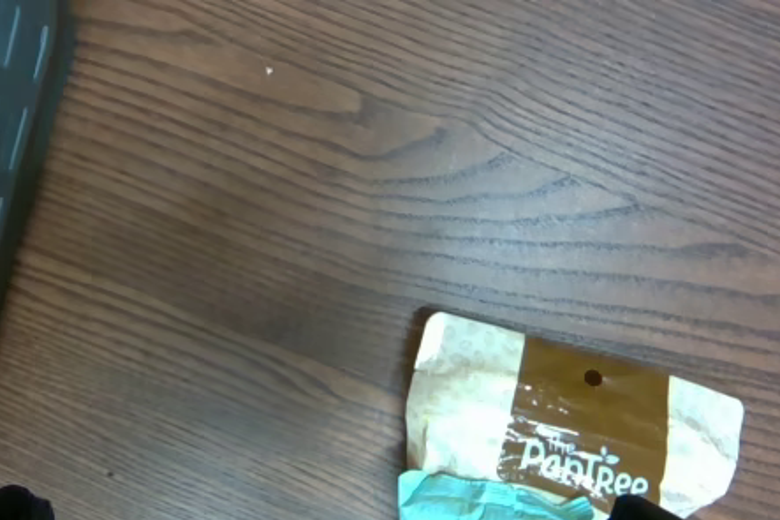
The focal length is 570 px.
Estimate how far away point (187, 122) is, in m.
0.263
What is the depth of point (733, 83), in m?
0.245
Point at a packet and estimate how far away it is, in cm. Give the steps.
Pixel: (537, 415)
Endpoints: (409, 393), (730, 480)
Span in pixels = √((730 - 409)² + (480 - 393)²) = 333 px
True span ≈ 14.8 cm
Distance = focal length × true span / span in pixels = 570 × 14.8 / 333 = 25.3 cm
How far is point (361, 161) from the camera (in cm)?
26.1
